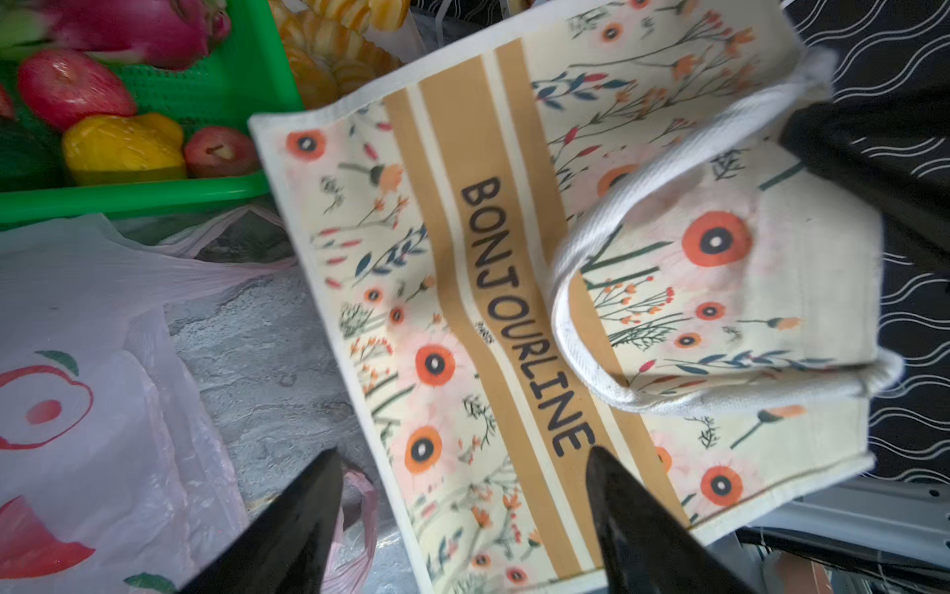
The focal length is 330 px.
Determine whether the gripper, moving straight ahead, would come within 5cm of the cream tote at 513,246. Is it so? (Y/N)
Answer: Y
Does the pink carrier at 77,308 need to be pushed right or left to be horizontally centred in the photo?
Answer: right
